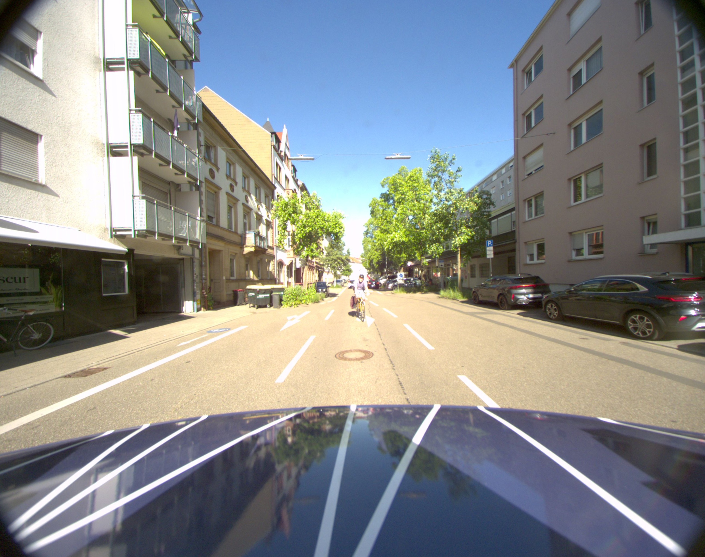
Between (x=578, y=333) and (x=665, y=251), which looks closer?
(x=578, y=333)

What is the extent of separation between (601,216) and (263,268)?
2191 centimetres

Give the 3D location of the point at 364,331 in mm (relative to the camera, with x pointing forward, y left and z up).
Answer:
(7769, -327, -1578)

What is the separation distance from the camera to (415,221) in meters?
23.8

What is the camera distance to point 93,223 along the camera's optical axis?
7.81m

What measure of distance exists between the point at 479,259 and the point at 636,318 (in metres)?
21.8

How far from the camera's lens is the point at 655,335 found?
17.8ft

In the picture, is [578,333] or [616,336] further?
[578,333]

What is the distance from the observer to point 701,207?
7.84 metres

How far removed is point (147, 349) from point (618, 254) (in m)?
17.3

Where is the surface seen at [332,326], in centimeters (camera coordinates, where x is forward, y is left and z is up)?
(882, 77, -161)

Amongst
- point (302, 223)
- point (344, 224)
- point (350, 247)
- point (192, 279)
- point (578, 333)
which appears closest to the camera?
point (578, 333)

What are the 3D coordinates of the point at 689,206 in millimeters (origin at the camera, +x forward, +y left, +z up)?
(8363, -11349, 2509)

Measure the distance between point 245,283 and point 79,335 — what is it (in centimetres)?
1106

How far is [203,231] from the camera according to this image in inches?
444

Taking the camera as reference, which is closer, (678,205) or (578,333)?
(578,333)

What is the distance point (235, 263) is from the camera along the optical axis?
1716 cm

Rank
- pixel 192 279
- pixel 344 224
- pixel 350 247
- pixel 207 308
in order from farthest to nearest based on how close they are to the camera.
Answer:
pixel 350 247
pixel 344 224
pixel 207 308
pixel 192 279

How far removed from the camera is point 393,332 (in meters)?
7.56

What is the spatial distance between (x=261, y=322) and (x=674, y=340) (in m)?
12.6

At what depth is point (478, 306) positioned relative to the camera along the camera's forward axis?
45.1 feet

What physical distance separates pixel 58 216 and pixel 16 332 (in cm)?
326

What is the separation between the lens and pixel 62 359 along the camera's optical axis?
586cm
